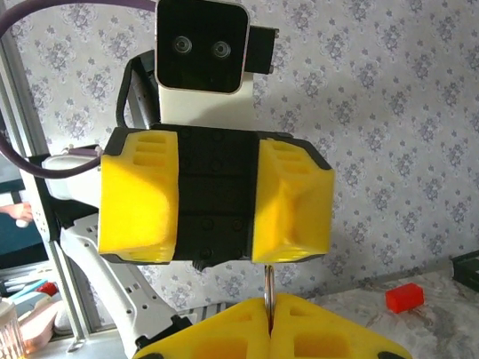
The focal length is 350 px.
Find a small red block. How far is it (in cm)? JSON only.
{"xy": [408, 296], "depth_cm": 61.0}
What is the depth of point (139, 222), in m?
0.101
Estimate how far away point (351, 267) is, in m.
0.768
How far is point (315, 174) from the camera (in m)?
0.124
